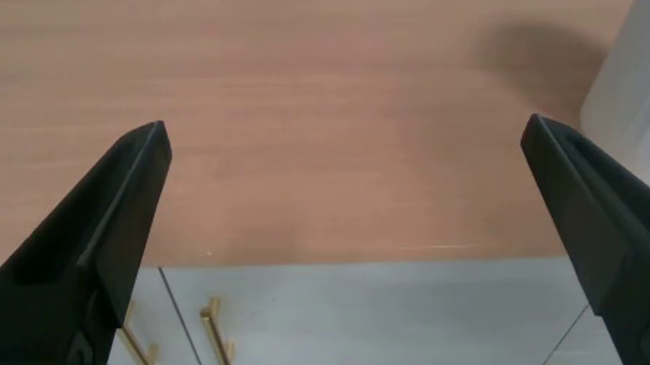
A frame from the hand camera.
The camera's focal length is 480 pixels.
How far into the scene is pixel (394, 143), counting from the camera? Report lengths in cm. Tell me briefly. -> From the lens, pixel (394, 143) is about 43.8 centimeters away.
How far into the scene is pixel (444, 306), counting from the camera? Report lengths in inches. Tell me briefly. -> Pixel (444, 306) sits 17.0 inches from the camera.
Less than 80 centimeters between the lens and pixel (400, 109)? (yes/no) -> Yes
